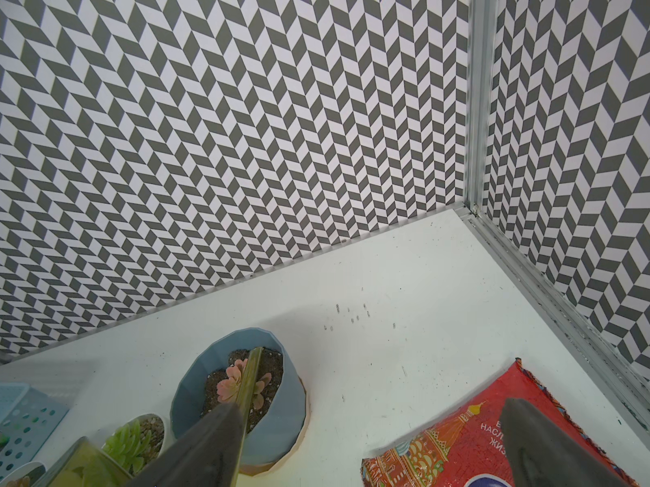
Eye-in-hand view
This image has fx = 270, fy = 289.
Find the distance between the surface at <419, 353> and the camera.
Its depth is about 396 mm.
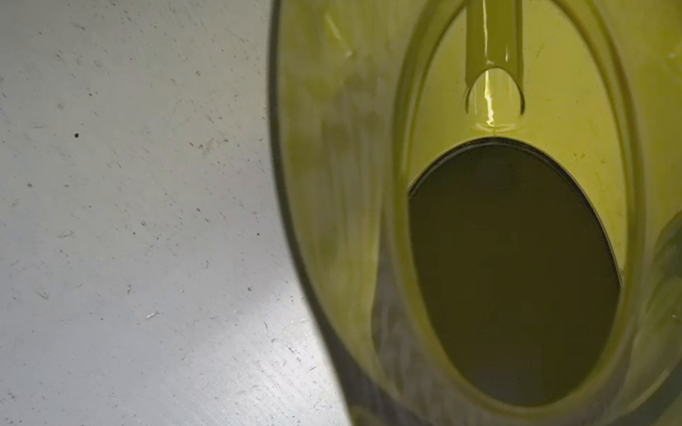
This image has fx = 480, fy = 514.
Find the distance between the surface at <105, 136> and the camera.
Its depth is about 283 mm.
